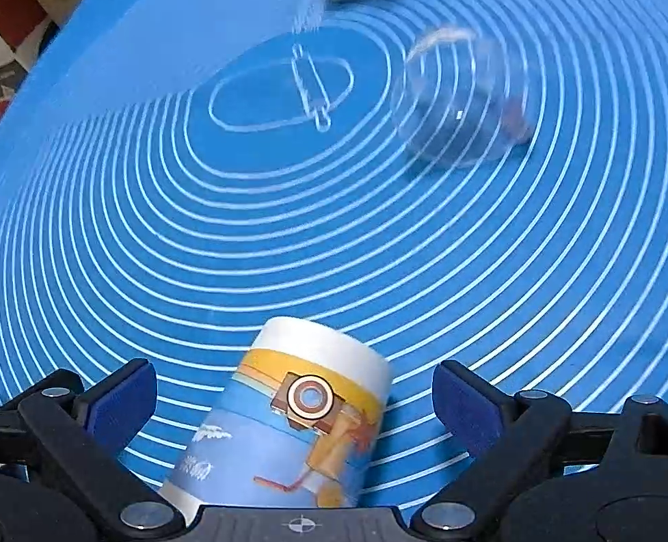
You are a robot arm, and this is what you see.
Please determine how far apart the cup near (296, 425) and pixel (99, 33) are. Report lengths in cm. 46.9 cm
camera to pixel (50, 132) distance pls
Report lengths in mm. 378 mm
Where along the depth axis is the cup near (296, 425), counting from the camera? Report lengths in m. 0.144 m
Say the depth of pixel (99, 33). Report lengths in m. 0.441 m
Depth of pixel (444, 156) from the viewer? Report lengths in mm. 239 mm
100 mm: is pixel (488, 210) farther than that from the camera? Yes
